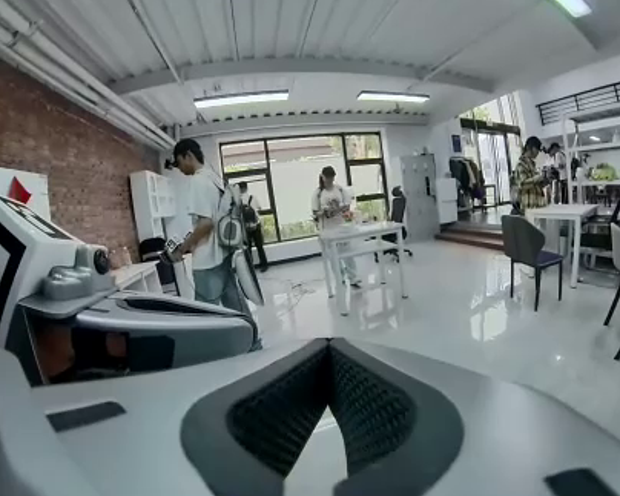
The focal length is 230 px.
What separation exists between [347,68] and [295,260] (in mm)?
3420

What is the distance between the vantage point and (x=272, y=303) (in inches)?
108.46

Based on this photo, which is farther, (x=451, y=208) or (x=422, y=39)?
(x=451, y=208)

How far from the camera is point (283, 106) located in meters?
3.65

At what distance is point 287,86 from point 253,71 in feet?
3.14

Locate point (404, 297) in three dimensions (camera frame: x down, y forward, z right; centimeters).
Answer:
(52.3, 227.7, 97.2)

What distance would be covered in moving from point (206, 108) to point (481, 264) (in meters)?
4.73

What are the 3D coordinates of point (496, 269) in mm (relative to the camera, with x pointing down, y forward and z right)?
(308, 2378, 2313)

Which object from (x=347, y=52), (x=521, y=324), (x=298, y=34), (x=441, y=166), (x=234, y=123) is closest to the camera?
(x=521, y=324)

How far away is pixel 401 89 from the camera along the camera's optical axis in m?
3.21

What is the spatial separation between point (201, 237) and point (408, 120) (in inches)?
189.65

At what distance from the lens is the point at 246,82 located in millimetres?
2688

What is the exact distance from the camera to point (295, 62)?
7.272ft

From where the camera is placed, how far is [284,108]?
375.4cm

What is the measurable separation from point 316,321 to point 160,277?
2.22 metres

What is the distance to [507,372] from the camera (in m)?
1.01

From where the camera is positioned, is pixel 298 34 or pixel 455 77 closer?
pixel 298 34

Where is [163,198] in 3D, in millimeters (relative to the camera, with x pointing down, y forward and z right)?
(-723, 3274, -2278)

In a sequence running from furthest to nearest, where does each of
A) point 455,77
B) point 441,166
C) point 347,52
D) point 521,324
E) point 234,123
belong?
1. point 441,166
2. point 234,123
3. point 455,77
4. point 347,52
5. point 521,324

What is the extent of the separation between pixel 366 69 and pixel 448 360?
3168mm

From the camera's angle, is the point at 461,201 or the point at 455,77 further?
the point at 461,201

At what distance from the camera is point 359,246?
92.84 inches

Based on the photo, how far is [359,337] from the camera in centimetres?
179.8
